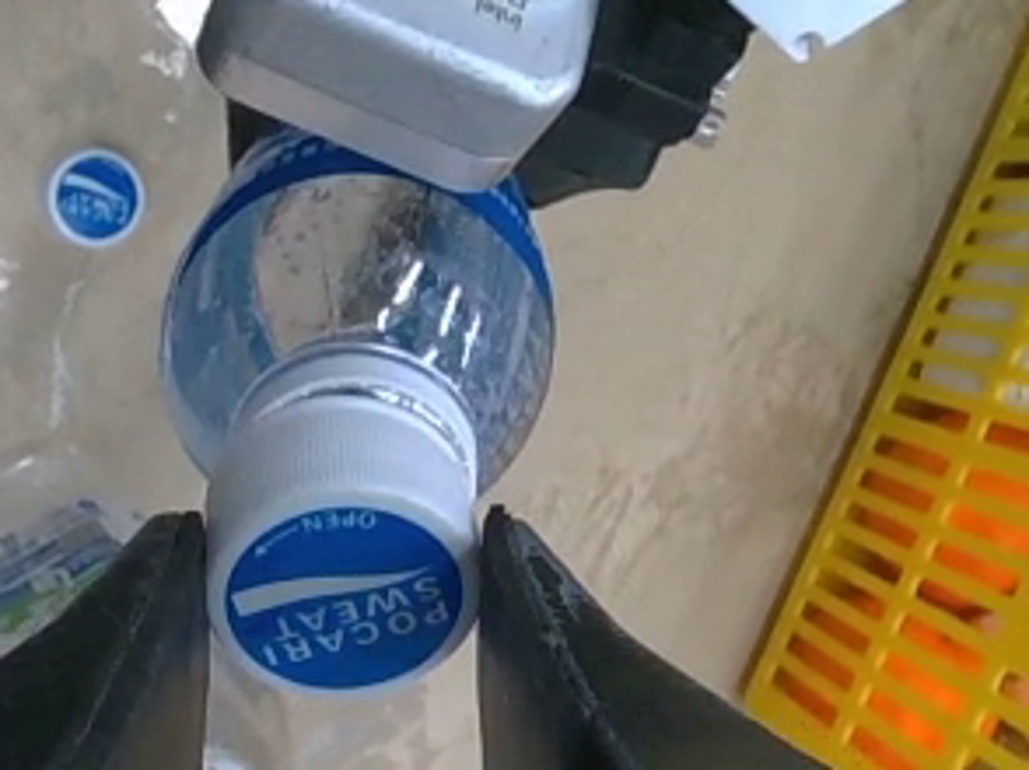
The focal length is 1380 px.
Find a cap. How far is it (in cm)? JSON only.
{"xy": [341, 498], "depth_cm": 13.7}
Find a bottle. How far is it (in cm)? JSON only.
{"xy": [355, 355], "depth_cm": 15.9}
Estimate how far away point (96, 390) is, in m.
0.433
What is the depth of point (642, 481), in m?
0.525
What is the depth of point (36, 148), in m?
0.411
